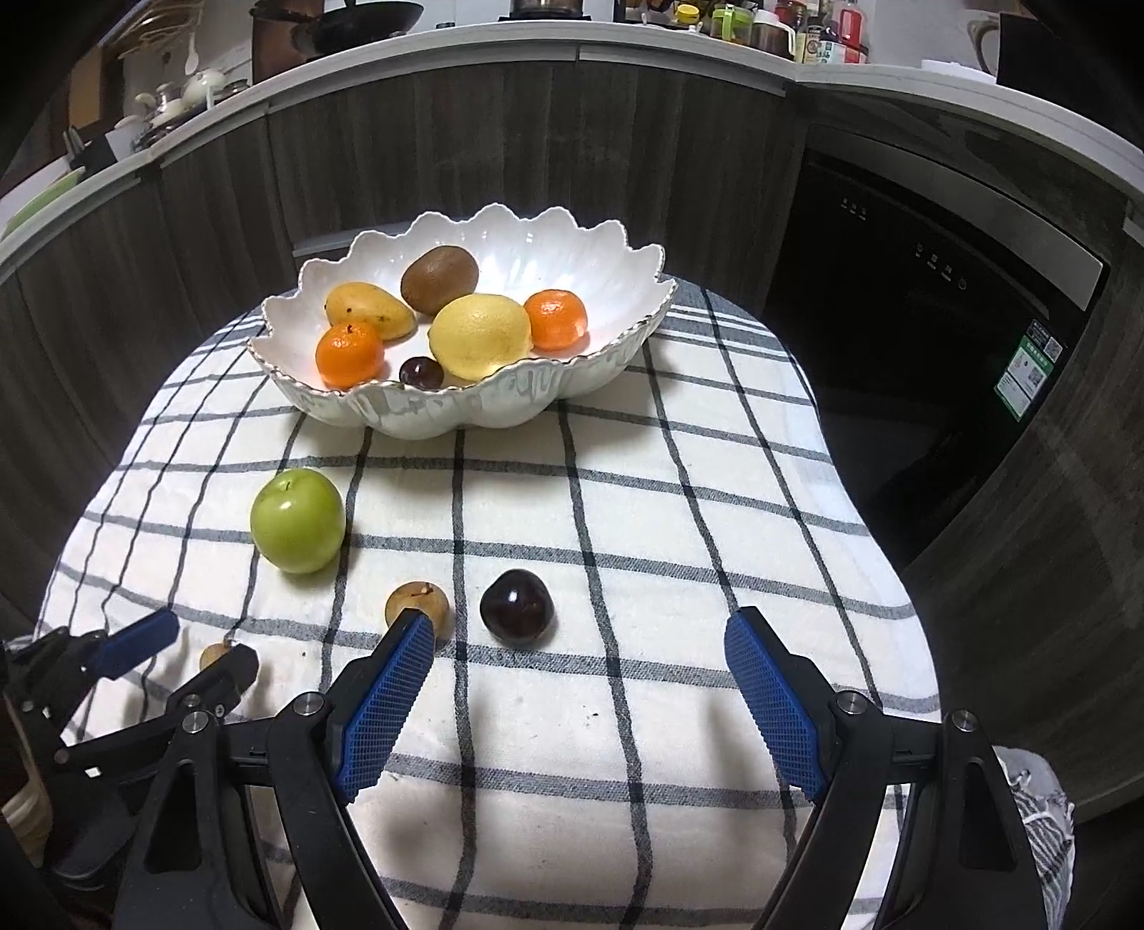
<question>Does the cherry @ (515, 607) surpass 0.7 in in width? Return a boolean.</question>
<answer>true</answer>
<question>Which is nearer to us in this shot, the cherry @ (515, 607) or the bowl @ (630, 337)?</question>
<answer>cherry</answer>
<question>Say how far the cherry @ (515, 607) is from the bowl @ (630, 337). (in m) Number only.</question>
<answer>0.131</answer>
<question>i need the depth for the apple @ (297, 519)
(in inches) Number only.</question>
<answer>6.3</answer>
